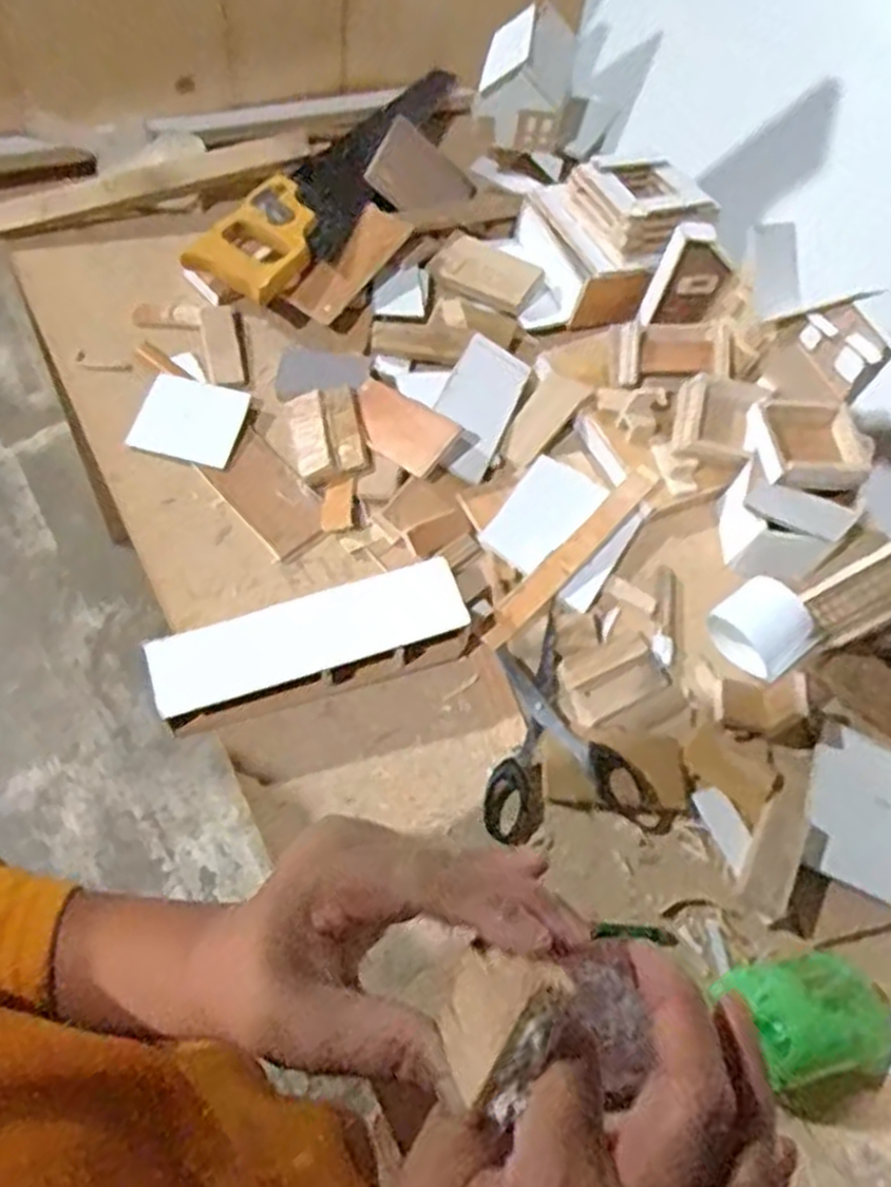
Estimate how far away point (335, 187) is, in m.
0.76
